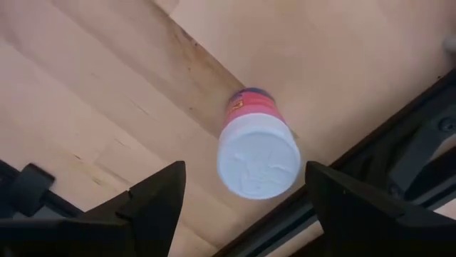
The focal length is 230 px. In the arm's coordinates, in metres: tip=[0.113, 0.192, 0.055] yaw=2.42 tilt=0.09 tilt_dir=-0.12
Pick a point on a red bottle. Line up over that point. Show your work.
Red bottle: pixel (256, 145)
Spot straight below the gripper: (247, 169)
Offset right in the picture ≈ 0.003 m
Offset up in the picture ≈ 0.015 m
Picture right, in the arm's axes = (cos(yaw), sin(yaw)) = (cos(2.42), sin(2.42)) = (-0.751, 0.661)
Picture up, in the arm's axes = (-sin(yaw), cos(yaw)) = (-0.661, -0.751)
Move = offset right × picture right + offset up × picture up = 0.003 × (-0.751, 0.661) + 0.015 × (-0.661, -0.751) = (-0.012, -0.009) m
Target = tip + move = (0.113, 0.192) + (-0.012, -0.009) = (0.101, 0.183) m
Length of the move = √((-0.012)² + (-0.009)²) = 0.015 m
Lined up before moving (within 0.02 m)? 0.015 < 0.02, so yes
